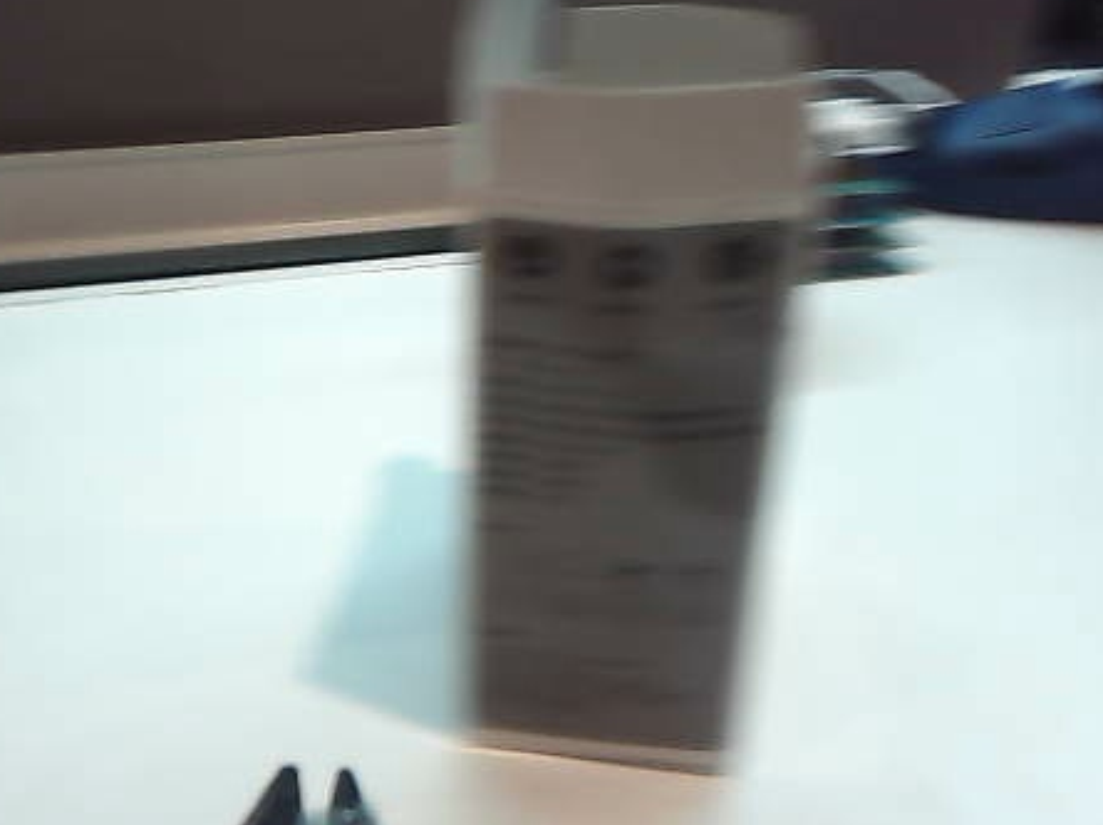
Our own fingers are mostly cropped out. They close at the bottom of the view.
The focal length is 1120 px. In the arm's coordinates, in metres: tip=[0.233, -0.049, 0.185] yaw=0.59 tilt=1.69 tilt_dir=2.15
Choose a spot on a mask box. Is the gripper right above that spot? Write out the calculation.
Mask box: at (633, 405)
Where the gripper would land: below the picture
Error right in the picture ~ 0.057 m
Error up in the picture ~ 0.169 m
Picture right, in the arm's axes = (cos(yaw), sin(yaw)) = (cos(0.59), sin(0.59)) = (0.831, 0.556)
Picture up, in the arm's axes = (-sin(yaw), cos(yaw)) = (-0.556, 0.831)
Move = error right * picture right + error up * picture up = 0.057 * (0.831, 0.556) + 0.169 * (-0.556, 0.831) = (-0.047, 0.172) m
Goal = tip + move = (0.233, -0.049) + (-0.047, 0.172) = (0.186, 0.123) m
Distance to move = sqrt((-0.047)**2 + 0.172**2) = 0.178 m
Lined up (within 0.02 m)? 0.178 >= 0.02, so no
